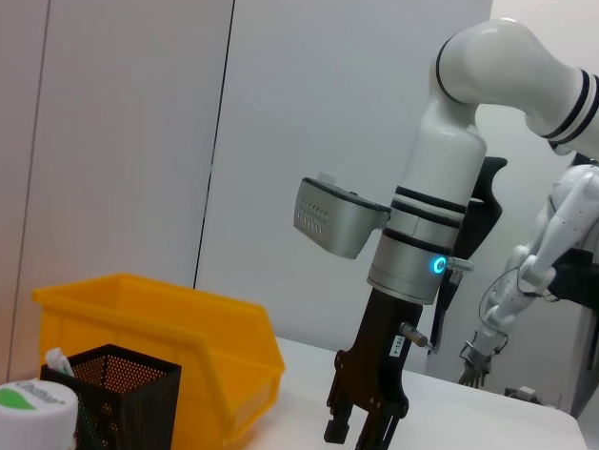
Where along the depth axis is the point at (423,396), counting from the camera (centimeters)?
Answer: 77.3 cm
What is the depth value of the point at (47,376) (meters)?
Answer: 0.398 m
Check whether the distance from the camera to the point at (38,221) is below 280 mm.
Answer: nope
